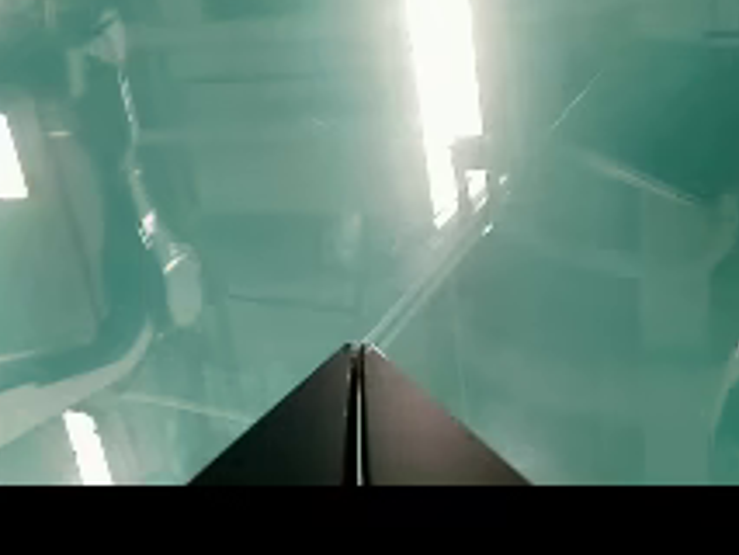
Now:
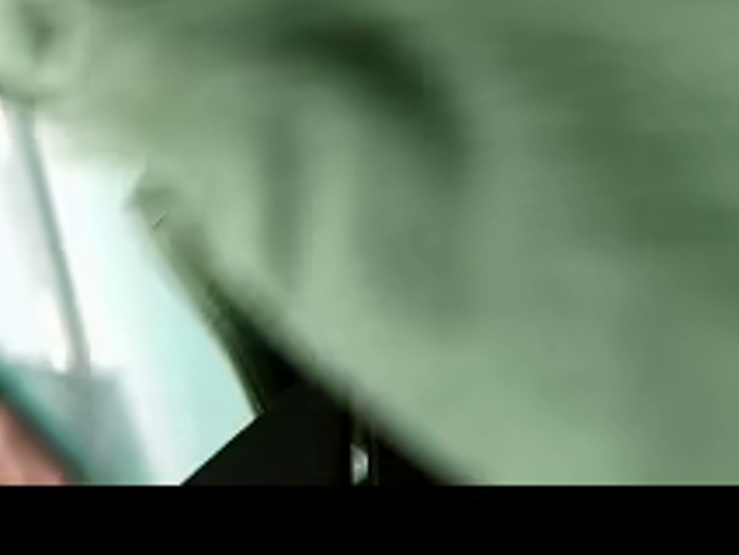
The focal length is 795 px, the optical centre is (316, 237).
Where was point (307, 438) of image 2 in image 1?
on the gripper
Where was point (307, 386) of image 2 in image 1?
on the gripper
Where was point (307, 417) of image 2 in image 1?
on the gripper
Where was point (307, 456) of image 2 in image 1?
on the gripper
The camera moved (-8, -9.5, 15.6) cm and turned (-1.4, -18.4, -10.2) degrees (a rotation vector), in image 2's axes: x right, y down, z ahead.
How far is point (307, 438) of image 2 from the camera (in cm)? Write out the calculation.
In image 1: it moves with the camera, so can't triangulate
Depth ≈ 12.0 cm
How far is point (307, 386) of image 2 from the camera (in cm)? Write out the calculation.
In image 1: it moves with the camera, so can't triangulate
Depth ≈ 14.1 cm
